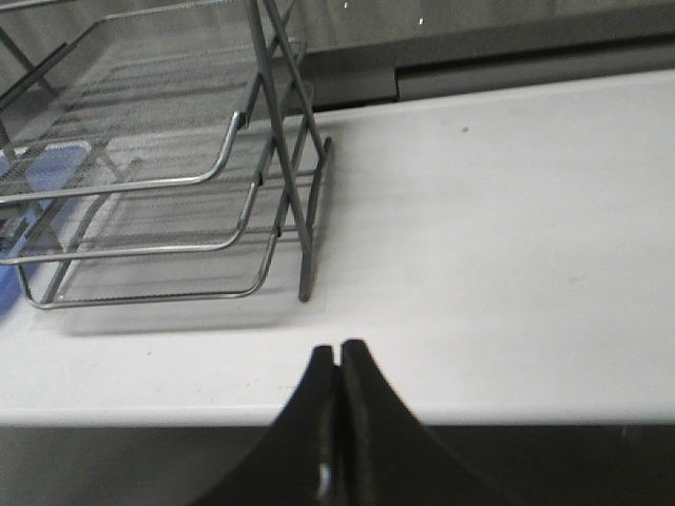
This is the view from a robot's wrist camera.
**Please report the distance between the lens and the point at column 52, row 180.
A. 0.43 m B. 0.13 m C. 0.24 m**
A.

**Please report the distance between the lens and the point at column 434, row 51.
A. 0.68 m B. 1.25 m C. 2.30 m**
A.

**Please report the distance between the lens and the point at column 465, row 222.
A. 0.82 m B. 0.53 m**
B.

